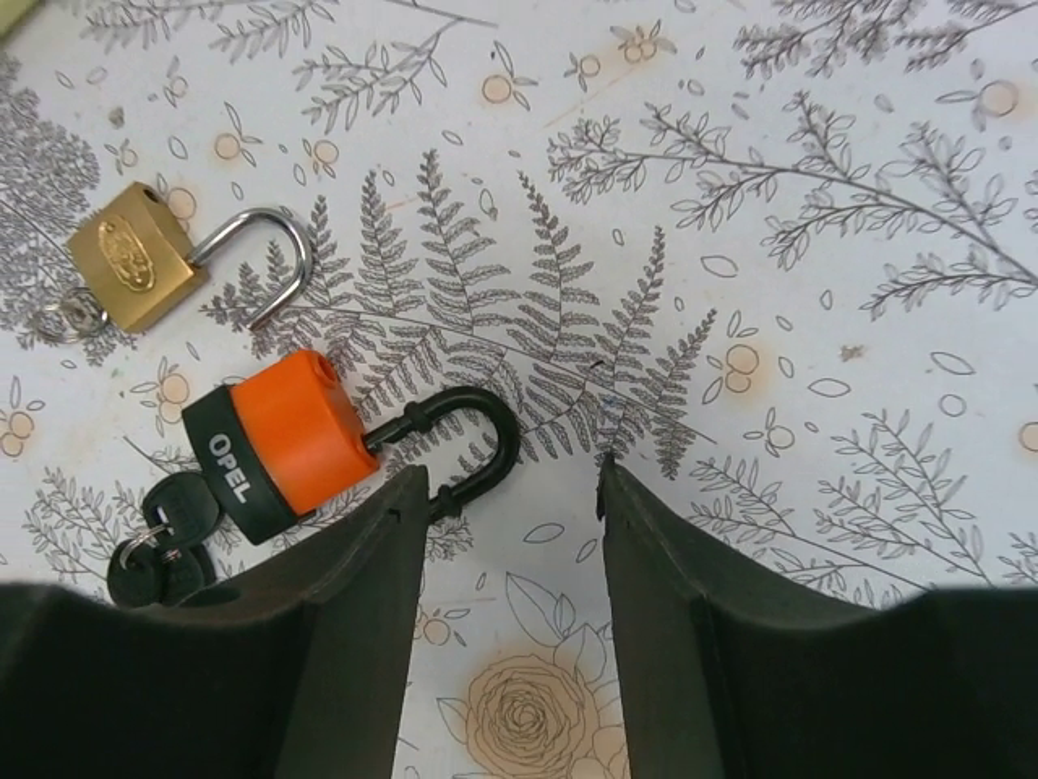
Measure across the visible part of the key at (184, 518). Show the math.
True size ≈ 2.2 cm
Endpoints: (165, 480), (197, 543)
Apparent size = √((197 - 165)² + (543 - 480)²) = 71 px
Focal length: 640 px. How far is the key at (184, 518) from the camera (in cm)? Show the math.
Distance from the camera = focal length · true size / apparent size = 640 · 2.2 / 71 = 19.8 cm
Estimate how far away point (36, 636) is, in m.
0.03
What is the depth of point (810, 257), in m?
0.17
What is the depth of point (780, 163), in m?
0.17
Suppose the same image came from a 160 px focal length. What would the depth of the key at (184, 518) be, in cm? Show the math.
Distance from the camera = focal length · true size / apparent size = 160 · 2.2 / 71 = 5.0 cm
